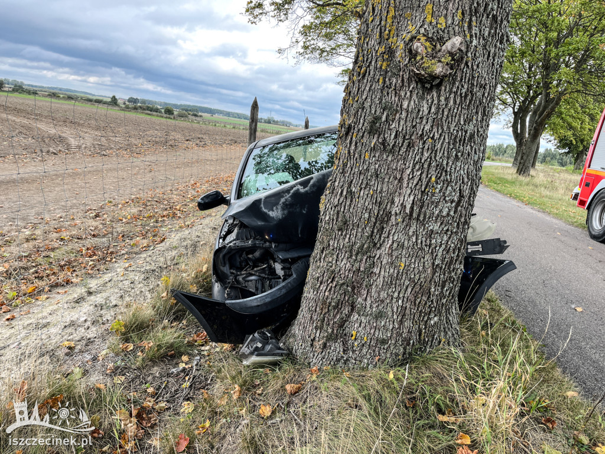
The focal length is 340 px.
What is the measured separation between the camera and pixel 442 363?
88.6 inches

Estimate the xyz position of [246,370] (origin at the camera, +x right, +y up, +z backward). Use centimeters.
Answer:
(-41, -105, -245)

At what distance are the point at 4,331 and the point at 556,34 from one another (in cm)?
2024

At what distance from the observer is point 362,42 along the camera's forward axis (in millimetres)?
2053

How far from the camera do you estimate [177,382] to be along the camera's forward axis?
2.58 meters

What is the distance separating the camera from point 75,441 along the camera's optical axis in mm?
2043

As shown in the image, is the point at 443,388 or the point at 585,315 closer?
the point at 443,388

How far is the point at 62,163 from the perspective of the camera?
1184 centimetres

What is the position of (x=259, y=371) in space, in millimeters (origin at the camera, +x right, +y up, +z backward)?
(-312, -1052, -2443)

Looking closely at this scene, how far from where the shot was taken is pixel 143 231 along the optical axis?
20.2 feet

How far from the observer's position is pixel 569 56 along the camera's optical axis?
584 inches

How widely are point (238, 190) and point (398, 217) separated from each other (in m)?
2.23

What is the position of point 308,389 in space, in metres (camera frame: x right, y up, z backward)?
(0.04, -1.08, -2.22)

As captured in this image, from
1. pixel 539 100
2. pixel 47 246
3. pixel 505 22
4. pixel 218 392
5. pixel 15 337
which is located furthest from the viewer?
pixel 539 100

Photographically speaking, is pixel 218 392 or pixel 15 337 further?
pixel 15 337

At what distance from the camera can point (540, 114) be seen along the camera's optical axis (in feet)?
57.1

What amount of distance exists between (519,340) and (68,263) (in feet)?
17.8

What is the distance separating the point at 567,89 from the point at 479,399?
60.7ft

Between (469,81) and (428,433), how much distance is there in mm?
1986

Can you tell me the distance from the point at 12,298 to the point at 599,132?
1051 cm

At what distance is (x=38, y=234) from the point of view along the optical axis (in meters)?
5.46

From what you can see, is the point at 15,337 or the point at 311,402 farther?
the point at 15,337

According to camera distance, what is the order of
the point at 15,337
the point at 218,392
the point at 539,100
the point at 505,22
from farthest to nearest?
the point at 539,100
the point at 15,337
the point at 218,392
the point at 505,22
